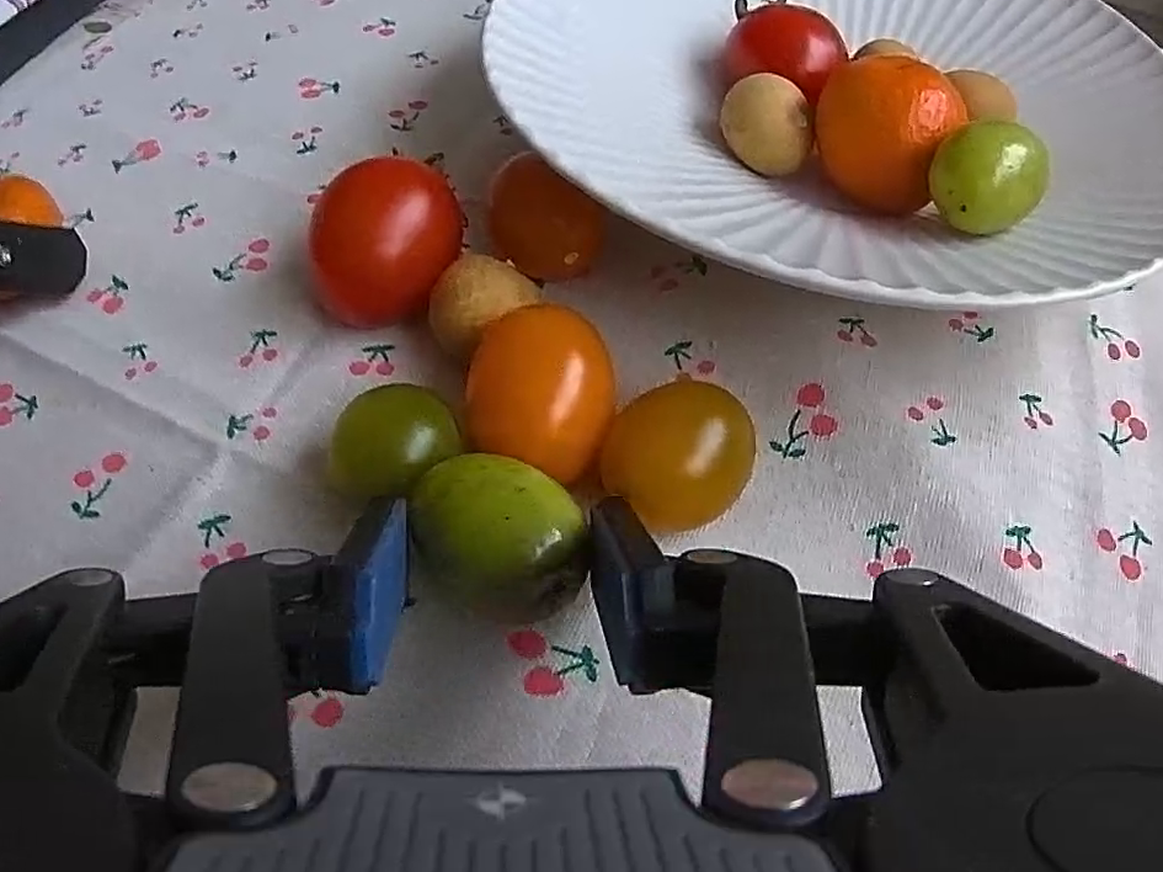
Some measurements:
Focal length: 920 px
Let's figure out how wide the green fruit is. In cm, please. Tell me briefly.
roughly 3 centimetres
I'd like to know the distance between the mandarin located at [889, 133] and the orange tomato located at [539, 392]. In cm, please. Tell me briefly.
roughly 11 centimetres
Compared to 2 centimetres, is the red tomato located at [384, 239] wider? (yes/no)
yes
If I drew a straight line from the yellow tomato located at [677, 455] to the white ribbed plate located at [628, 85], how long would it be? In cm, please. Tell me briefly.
Roughly 13 centimetres in a straight line.
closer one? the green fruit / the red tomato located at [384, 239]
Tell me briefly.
It looks like the green fruit is nearer.
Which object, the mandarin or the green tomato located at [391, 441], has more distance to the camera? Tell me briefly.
That would be the mandarin.
